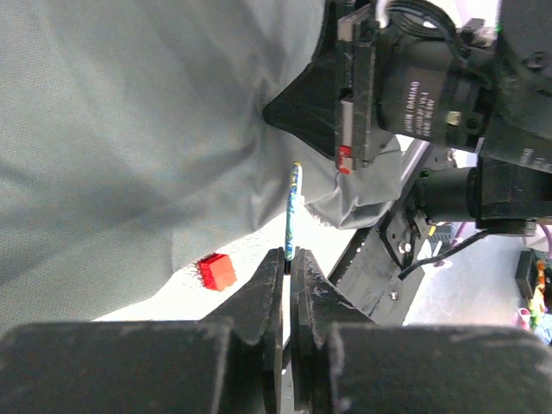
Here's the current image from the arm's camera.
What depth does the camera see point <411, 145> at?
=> 17.0 inches
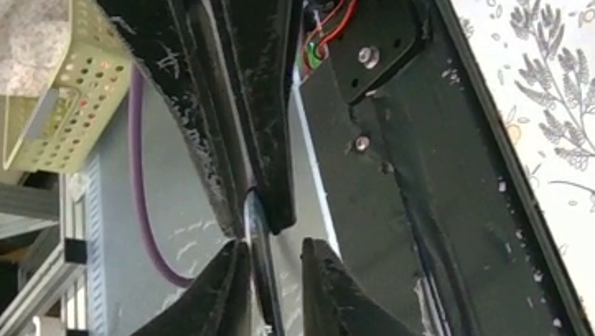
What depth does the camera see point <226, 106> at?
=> 5.7 inches
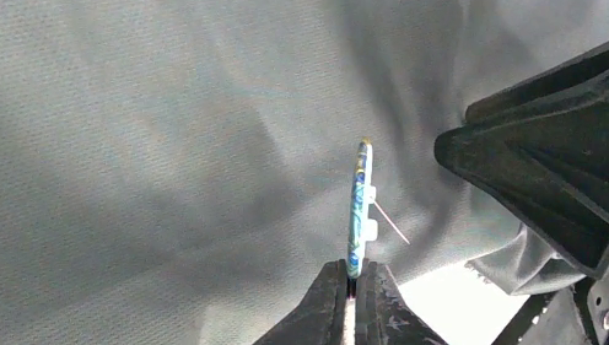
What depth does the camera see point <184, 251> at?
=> 6.0 inches
